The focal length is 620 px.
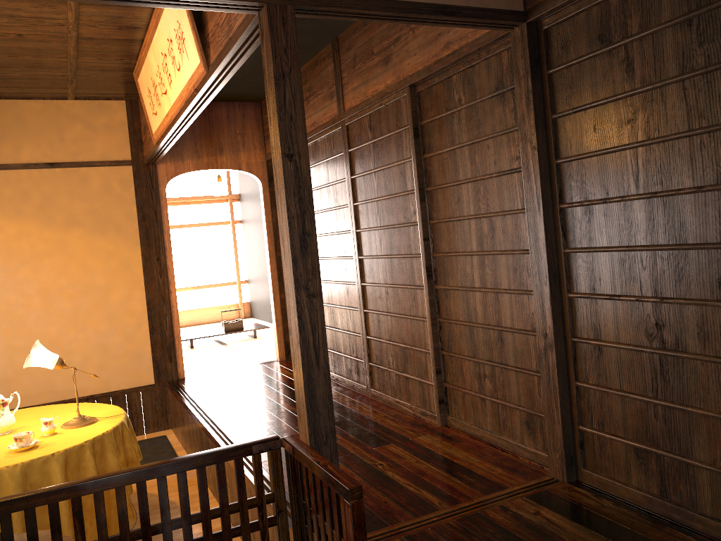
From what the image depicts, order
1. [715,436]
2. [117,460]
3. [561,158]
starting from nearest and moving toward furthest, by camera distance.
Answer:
1. [715,436]
2. [561,158]
3. [117,460]

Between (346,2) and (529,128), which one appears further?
(529,128)

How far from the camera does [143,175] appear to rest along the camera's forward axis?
5704mm

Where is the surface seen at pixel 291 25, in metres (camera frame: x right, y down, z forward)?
(-0.24, -0.81, 2.23)

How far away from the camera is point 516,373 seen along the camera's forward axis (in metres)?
3.08

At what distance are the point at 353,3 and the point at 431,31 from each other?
1.13 meters

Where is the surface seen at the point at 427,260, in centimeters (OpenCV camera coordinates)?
(39, 5, 365)

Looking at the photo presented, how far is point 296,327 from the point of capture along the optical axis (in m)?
2.24

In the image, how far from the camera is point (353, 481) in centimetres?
168

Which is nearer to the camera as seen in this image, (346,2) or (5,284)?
(346,2)

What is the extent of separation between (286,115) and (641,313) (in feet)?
4.98

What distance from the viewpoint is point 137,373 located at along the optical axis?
5656 millimetres

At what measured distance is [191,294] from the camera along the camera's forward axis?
1411cm

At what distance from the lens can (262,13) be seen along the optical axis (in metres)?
2.24

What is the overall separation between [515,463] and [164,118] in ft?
10.3

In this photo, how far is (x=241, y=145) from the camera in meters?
6.10

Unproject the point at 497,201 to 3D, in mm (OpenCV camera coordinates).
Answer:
(677, -254, 3086)

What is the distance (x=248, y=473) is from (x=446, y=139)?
206 cm

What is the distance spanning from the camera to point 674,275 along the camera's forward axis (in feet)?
7.29

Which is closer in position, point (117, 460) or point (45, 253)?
point (117, 460)

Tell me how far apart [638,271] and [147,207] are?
4.53 meters

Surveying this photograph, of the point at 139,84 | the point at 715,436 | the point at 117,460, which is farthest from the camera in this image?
the point at 139,84

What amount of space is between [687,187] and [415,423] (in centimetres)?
221
